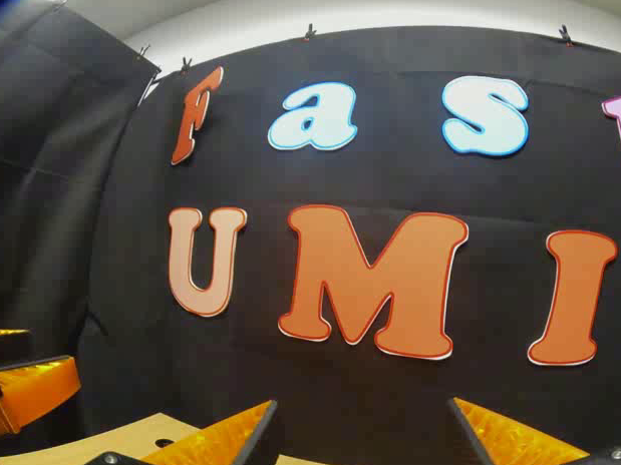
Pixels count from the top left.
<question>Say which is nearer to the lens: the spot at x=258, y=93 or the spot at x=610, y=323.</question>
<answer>The spot at x=610, y=323 is closest.</answer>
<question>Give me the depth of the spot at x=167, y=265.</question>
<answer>The camera is 31.1 inches from the spot at x=167, y=265.</answer>
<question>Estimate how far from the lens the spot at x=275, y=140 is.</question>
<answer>29.6 inches, roughly.</answer>
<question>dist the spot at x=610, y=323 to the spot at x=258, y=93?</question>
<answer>Somewhere around 41.4 inches.</answer>
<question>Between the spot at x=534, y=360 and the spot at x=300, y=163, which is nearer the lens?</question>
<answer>Looks like the spot at x=534, y=360.</answer>
